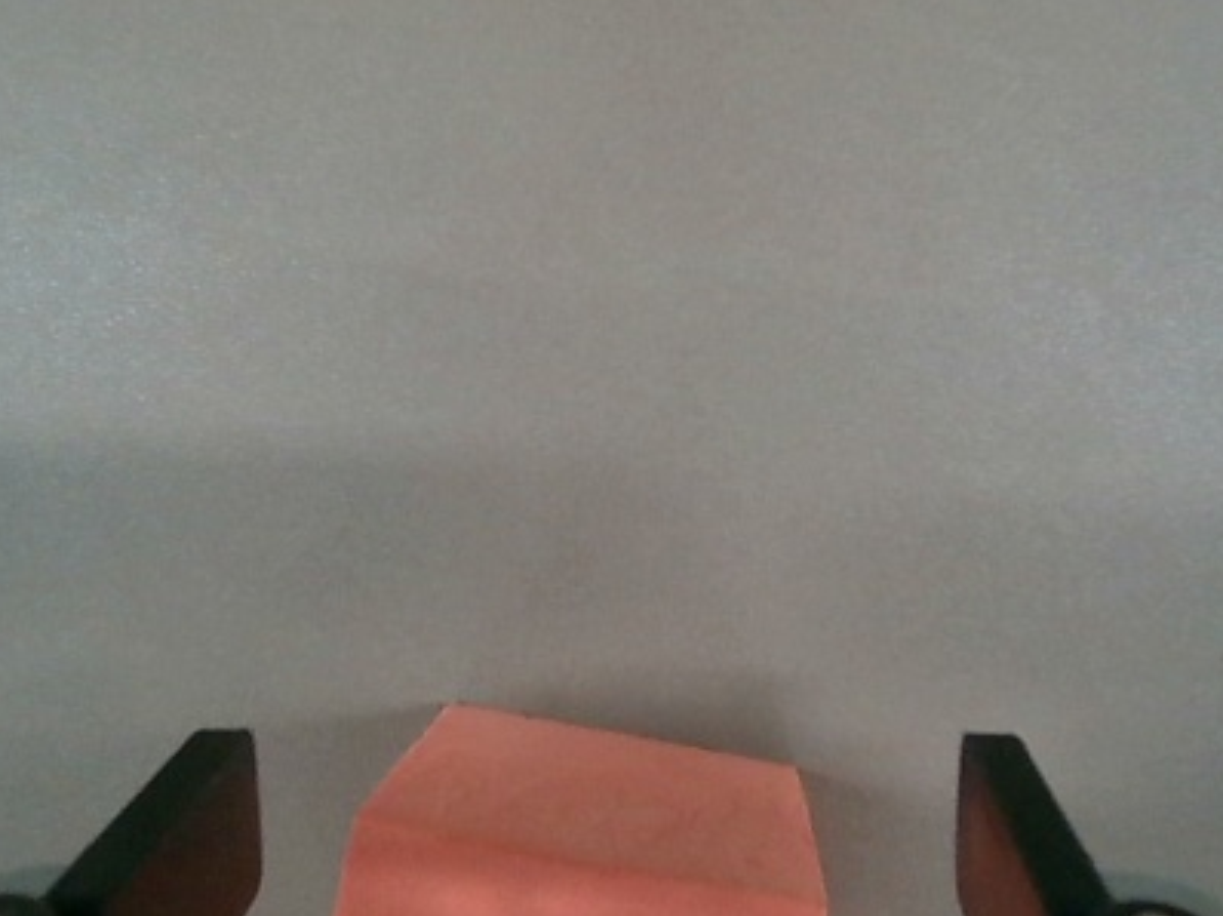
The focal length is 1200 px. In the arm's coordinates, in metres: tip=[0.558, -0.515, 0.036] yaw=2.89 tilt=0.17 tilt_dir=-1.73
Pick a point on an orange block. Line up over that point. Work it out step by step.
Orange block: pixel (566, 899)
Where the gripper would land: (607, 801)
Offset right in the image ≈ -0.004 m
Offset up in the image ≈ -0.006 m
Image right, in the arm's axes = (cos(yaw), sin(yaw)) = (cos(2.89), sin(2.89)) = (-0.969, 0.249)
Image up, in the arm's axes = (-sin(yaw), cos(yaw)) = (-0.249, -0.969)
Move = offset right × image right + offset up × image up = -0.004 × (-0.969, 0.249) + (-0.006) × (-0.249, -0.969) = (0.005, 0.005) m
New position = tip + move = (0.558, -0.515) + (0.005, 0.005) = (0.563, -0.510) m
Distance to move = √(0.005² + 0.005²) = 0.007 m
Lined up before the move (within 0.02 m)? 0.007 < 0.02, so yes
